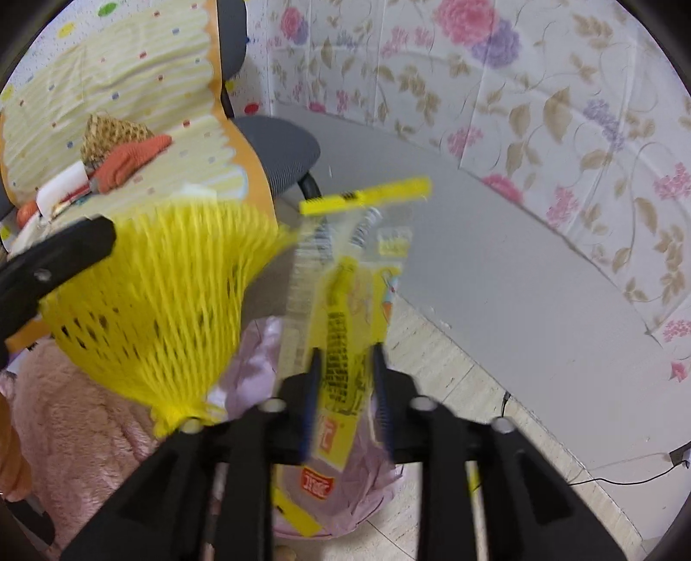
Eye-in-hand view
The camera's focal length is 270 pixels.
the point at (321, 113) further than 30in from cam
No
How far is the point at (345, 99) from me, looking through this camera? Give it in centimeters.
Approx. 48.1cm
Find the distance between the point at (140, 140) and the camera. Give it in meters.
Approx. 0.321m
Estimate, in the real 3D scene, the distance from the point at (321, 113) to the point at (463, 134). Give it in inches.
Approx. 15.1in
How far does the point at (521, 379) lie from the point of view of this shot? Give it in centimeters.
Approx. 48.9cm
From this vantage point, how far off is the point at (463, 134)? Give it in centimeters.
Approx. 34.3cm
